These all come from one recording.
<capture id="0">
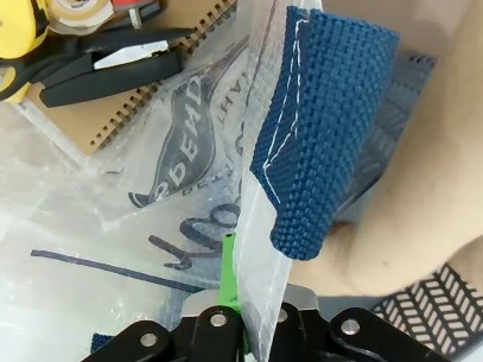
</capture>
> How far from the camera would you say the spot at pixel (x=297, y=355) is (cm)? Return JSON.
{"value_cm": 8.9}
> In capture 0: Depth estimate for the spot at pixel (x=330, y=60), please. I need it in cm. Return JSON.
{"value_cm": 8.0}
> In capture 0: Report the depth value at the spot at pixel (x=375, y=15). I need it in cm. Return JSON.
{"value_cm": 32.5}
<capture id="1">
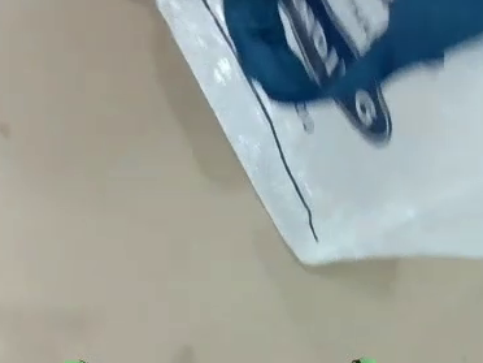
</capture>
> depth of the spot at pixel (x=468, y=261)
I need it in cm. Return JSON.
{"value_cm": 41.9}
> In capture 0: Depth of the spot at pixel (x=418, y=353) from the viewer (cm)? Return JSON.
{"value_cm": 8.8}
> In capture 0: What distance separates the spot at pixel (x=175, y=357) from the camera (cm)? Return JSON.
{"value_cm": 9.6}
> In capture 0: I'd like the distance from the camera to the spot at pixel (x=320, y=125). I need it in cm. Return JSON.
{"value_cm": 8.5}
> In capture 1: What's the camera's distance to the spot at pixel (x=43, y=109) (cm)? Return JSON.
{"value_cm": 34.0}
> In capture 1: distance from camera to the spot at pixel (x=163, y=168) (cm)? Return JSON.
{"value_cm": 35.7}
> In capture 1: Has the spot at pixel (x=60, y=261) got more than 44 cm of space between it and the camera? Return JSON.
{"value": false}
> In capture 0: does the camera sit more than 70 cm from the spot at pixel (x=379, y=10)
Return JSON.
{"value": false}
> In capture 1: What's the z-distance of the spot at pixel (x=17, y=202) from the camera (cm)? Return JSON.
{"value_cm": 31.8}
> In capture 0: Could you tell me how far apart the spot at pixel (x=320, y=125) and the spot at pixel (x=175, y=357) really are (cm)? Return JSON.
{"value_cm": 6.3}
